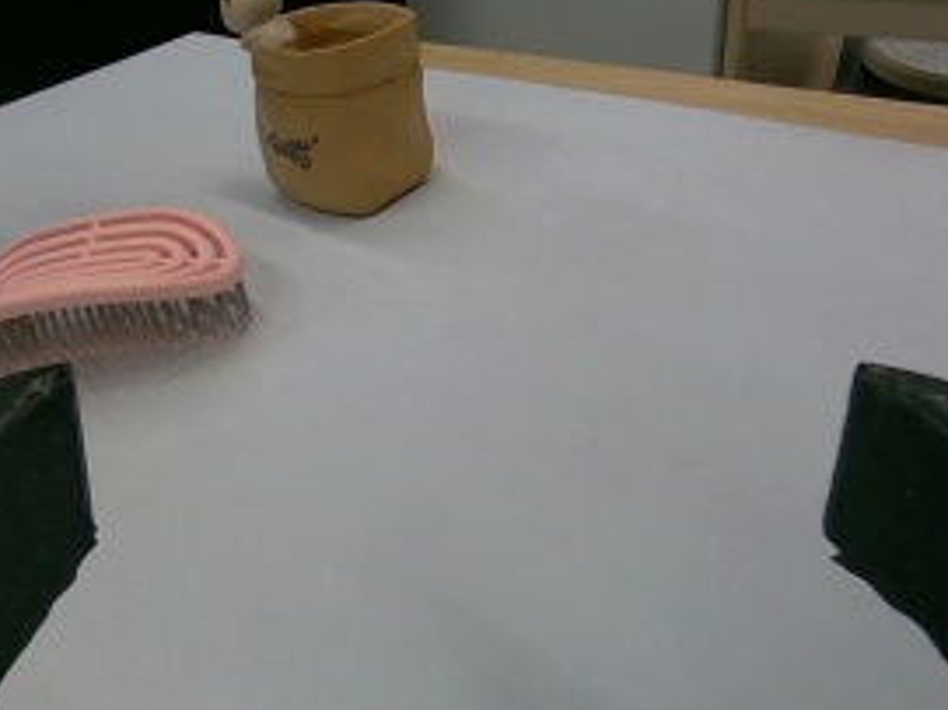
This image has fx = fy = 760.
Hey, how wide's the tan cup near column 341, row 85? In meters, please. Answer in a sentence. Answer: The real width of the tan cup near column 341, row 85 is roughly 0.076m.
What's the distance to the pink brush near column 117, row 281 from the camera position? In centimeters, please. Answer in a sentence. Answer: The pink brush near column 117, row 281 appears at a camera distance of 26.7cm.
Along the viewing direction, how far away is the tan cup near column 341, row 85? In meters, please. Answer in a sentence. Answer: The distance from the camera to the tan cup near column 341, row 85 is 0.310m.
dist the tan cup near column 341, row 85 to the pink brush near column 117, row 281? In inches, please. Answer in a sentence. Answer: The distance of the tan cup near column 341, row 85 from the pink brush near column 117, row 281 is about 4.8in.
